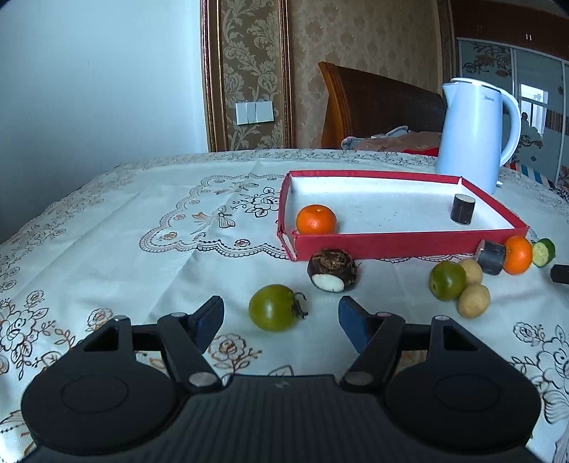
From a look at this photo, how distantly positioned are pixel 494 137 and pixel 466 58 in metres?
3.645

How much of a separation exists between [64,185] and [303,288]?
1119 mm

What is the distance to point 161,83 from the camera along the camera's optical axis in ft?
2.643

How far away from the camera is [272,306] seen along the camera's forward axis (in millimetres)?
174

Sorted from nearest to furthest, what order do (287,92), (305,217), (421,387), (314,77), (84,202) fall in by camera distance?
(421,387), (305,217), (84,202), (287,92), (314,77)

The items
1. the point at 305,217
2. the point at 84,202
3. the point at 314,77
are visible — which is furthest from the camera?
the point at 314,77

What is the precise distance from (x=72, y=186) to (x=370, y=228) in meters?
1.120

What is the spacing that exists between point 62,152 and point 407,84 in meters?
2.241

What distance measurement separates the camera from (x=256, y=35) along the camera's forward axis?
87.5 cm

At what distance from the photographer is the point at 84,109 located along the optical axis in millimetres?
726

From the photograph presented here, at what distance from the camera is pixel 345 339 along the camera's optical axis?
17.7 cm

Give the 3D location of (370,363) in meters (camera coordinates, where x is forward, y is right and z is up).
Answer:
(0.066, 0.025, -0.035)

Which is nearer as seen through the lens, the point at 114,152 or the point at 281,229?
the point at 281,229

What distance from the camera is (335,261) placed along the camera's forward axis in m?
0.223

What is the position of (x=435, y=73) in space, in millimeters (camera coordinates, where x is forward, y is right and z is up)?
(2017, 1600, 1692)

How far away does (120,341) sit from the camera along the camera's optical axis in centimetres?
7.3

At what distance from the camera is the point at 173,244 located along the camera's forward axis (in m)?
0.298

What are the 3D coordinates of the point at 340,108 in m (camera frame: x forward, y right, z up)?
(1.211, 0.302, 0.651)

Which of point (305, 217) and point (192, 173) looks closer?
point (305, 217)

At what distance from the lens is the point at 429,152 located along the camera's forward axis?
125.7cm

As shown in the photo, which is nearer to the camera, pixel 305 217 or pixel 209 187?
pixel 305 217

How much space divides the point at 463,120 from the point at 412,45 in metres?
2.011

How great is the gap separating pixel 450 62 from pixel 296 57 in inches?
96.04
